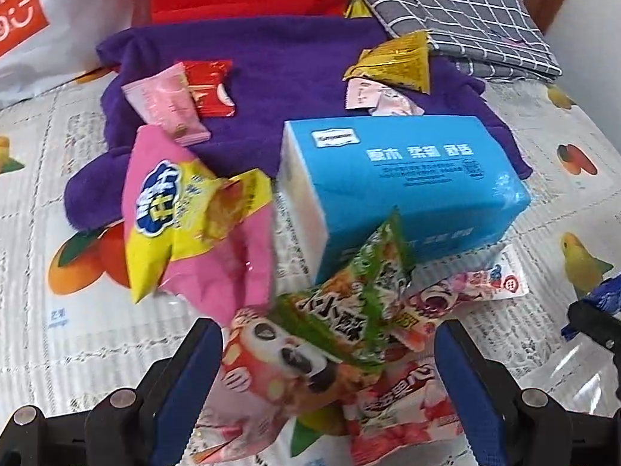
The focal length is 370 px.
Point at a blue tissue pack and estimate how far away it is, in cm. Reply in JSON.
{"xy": [452, 182], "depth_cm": 21.0}
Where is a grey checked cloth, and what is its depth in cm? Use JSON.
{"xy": [472, 12], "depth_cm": 44.8}
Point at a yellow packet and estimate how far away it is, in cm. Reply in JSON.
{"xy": [399, 61], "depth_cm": 32.8}
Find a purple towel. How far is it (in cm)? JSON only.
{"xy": [290, 64], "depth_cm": 35.0}
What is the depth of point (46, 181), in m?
0.22
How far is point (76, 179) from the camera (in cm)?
19.7
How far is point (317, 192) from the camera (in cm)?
19.1
